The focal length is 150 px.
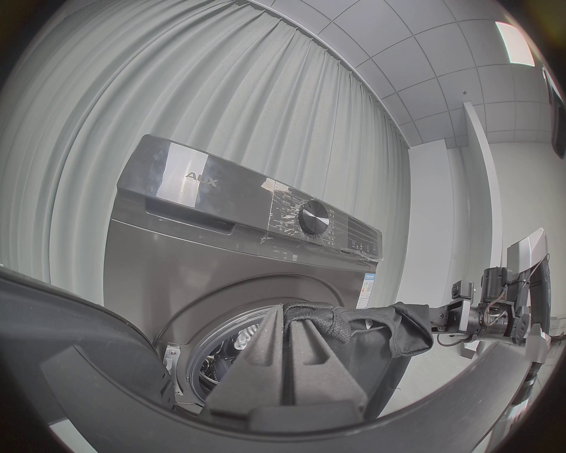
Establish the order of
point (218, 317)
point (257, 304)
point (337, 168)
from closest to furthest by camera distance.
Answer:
point (218, 317) → point (257, 304) → point (337, 168)

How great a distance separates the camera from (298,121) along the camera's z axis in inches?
36.86

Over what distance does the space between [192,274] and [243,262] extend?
0.238 ft

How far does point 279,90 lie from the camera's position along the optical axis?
0.86m

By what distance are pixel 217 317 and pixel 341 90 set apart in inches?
78.39

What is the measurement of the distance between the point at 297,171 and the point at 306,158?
0.427ft

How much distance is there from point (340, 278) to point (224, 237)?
0.859 ft

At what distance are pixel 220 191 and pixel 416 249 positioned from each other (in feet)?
8.84

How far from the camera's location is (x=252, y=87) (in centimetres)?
72.8

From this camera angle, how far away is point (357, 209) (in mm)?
1235

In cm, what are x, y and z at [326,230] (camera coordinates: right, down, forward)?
(8.3, 0.9, 28.6)

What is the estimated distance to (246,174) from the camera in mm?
219

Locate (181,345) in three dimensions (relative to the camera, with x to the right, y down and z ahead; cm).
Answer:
(-16.1, 19.1, 17.6)

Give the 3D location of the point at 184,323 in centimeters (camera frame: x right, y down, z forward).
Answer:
(-14.8, 14.7, 18.1)

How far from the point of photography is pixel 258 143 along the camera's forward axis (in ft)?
2.61

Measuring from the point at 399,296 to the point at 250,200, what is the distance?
269.0 cm

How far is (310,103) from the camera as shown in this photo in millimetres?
997

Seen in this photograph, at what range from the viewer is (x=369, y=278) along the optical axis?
0.38 metres

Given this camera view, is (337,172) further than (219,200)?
Yes

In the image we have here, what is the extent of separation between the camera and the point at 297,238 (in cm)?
24.7

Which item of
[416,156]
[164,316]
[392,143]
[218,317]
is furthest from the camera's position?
[416,156]

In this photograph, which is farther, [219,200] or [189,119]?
[189,119]
